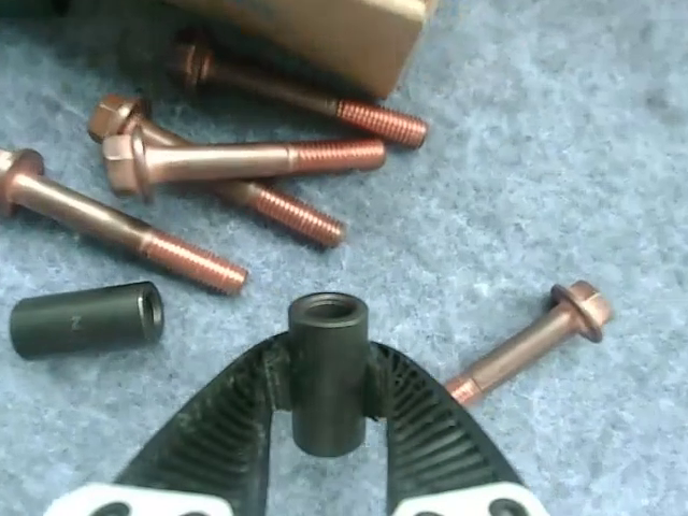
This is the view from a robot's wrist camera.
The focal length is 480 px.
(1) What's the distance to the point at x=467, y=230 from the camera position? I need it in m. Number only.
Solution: 0.15
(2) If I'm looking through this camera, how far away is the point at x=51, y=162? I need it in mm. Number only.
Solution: 141
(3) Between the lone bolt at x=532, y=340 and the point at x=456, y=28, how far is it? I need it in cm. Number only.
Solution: 10
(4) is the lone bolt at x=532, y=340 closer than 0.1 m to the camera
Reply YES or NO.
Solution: NO
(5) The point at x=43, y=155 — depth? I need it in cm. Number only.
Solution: 14
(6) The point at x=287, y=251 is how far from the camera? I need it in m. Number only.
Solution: 0.15
